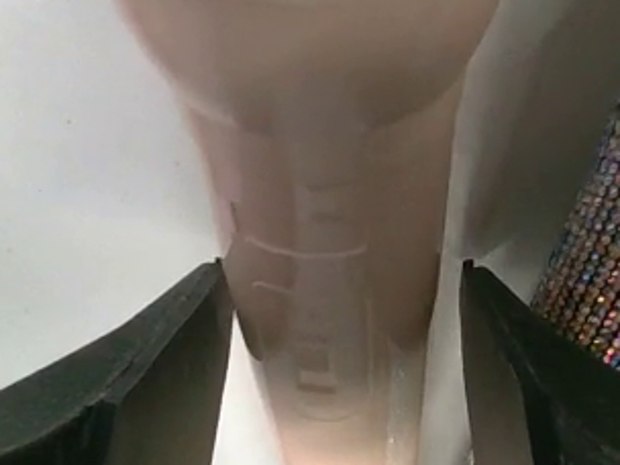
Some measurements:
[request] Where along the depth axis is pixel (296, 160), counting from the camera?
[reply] approx. 92 mm
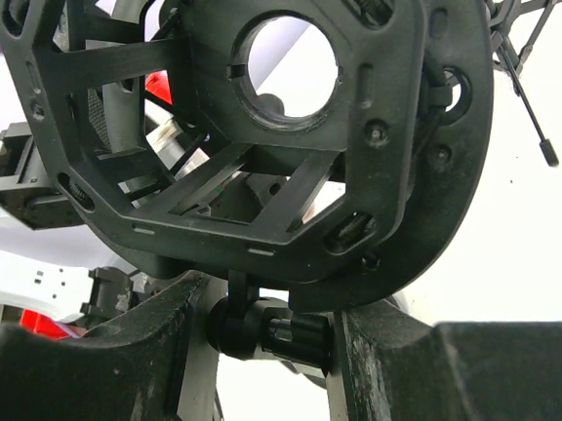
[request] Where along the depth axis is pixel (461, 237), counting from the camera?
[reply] approx. 341 mm
